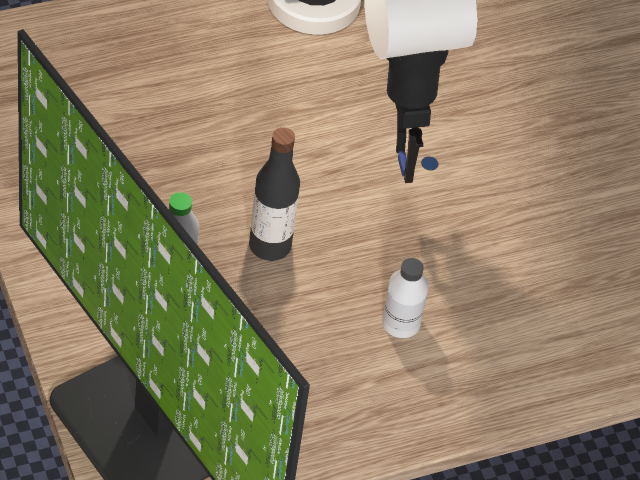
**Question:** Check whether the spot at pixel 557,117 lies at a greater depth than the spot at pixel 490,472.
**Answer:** No.

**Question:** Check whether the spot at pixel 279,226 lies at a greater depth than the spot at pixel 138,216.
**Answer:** Yes.

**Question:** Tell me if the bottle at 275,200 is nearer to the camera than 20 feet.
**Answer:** Yes.

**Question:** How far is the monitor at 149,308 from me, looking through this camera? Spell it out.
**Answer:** Nine feet.

